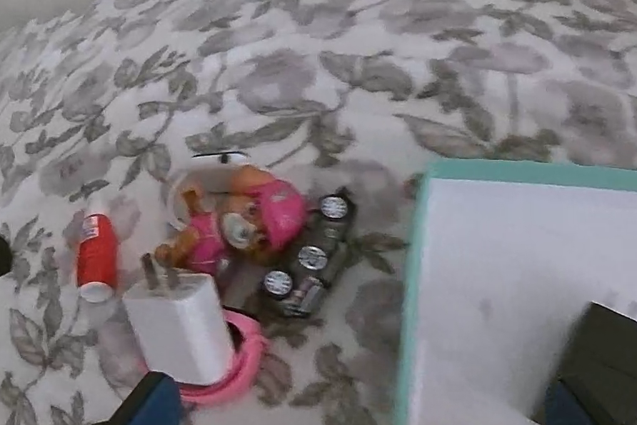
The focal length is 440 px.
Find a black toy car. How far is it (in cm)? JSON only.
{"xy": [313, 261], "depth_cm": 19.0}
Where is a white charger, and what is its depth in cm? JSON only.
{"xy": [178, 322], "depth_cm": 16.5}
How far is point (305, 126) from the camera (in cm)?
26.2
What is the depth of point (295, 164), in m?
0.250
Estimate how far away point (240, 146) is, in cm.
26.3
